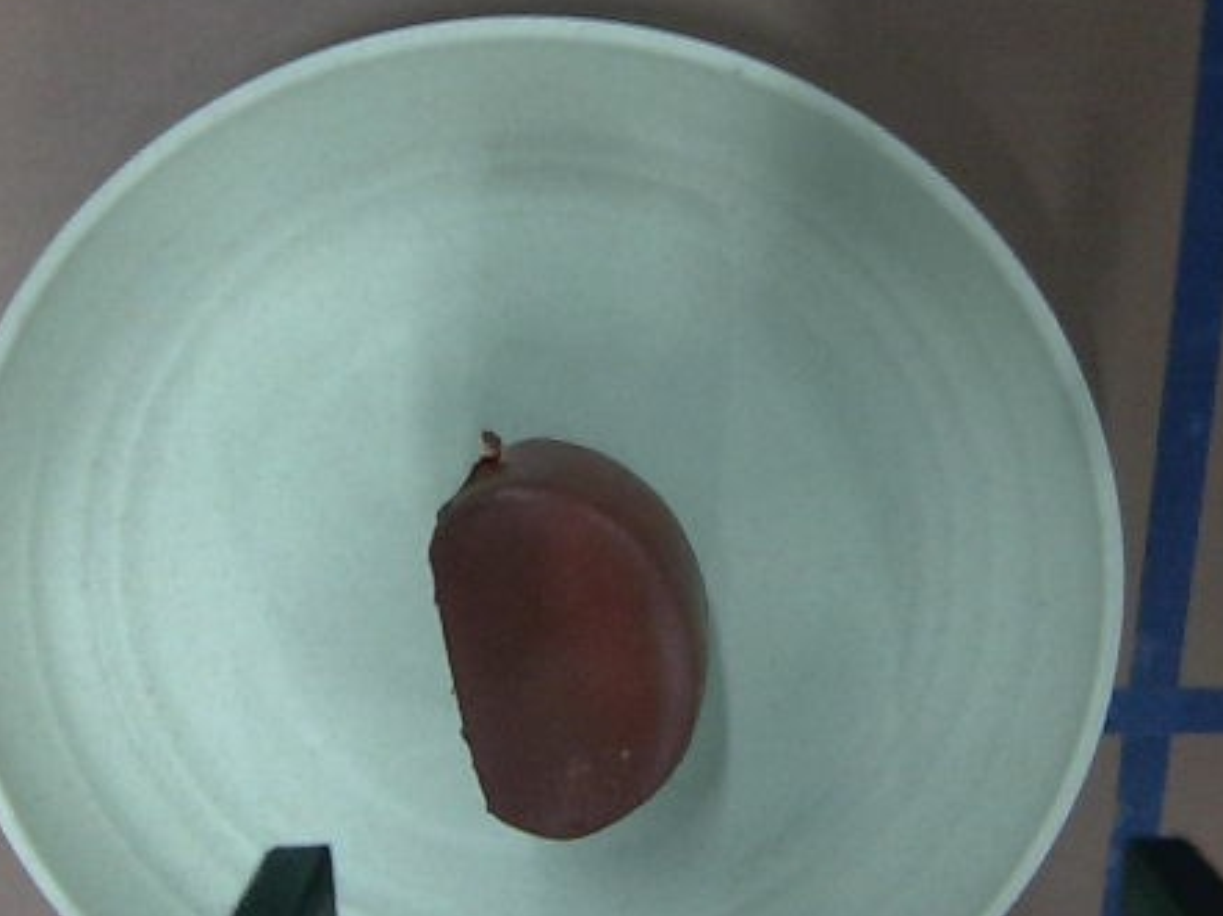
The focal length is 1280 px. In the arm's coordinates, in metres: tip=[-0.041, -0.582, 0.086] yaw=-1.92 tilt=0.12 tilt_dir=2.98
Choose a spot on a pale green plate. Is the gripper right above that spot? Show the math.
Pale green plate: at (615, 239)
Where the gripper would land: (689, 706)
Offset right in the picture: about -0.010 m
Offset up in the picture: about 0.072 m
Picture right, in the arm's axes = (cos(yaw), sin(yaw)) = (cos(-1.92), sin(-1.92)) = (-0.342, -0.940)
Picture up, in the arm's axes = (-sin(yaw), cos(yaw)) = (0.940, -0.342)
Move = offset right * picture right + offset up * picture up = -0.010 * (-0.342, -0.940) + 0.072 * (0.940, -0.342) = (0.071, -0.015) m
Target = tip + move = (-0.041, -0.582) + (0.071, -0.015) = (0.030, -0.597) m
Length of the move = sqrt(0.071^2 + (-0.015)^2) = 0.073 m
Lined up (within 0.02 m)? 0.073 >= 0.02, so no
